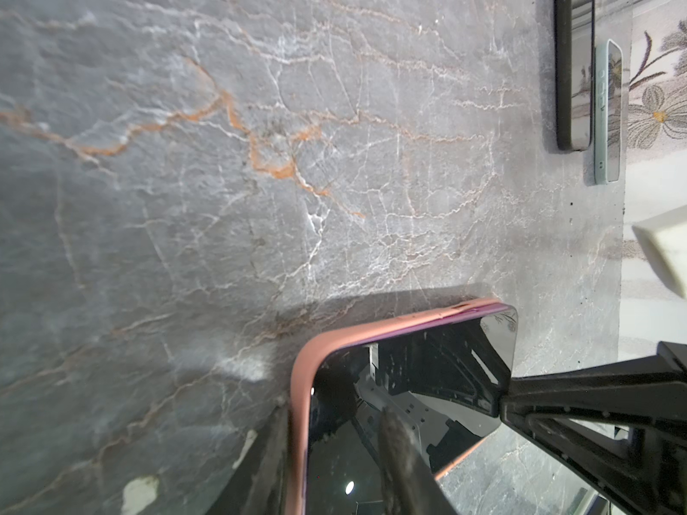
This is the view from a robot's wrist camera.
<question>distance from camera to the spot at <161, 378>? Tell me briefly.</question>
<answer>About 0.074m from the camera.</answer>
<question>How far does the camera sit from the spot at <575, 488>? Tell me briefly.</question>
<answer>0.344m from the camera.</answer>
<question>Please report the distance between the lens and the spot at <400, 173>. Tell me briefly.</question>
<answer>It's roughly 0.133m from the lens.</answer>
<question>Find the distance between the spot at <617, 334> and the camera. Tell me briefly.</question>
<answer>0.473m or so.</answer>
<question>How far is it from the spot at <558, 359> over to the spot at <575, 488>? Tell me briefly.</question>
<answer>Around 0.173m, point to point.</answer>
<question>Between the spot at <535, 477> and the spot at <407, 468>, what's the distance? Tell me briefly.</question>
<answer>That's roughly 0.275m.</answer>
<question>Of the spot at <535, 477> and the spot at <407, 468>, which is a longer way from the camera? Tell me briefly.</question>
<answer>It's the spot at <535, 477>.</answer>
